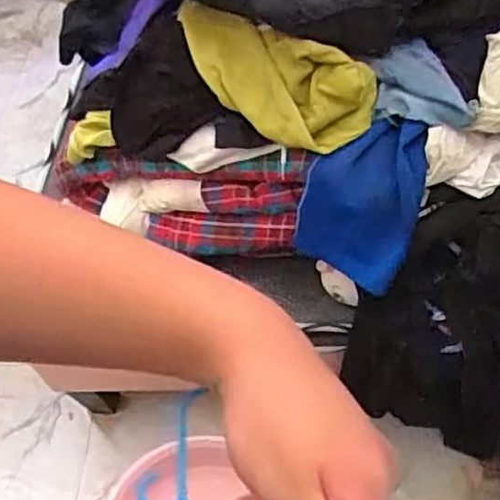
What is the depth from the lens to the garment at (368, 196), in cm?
106.3
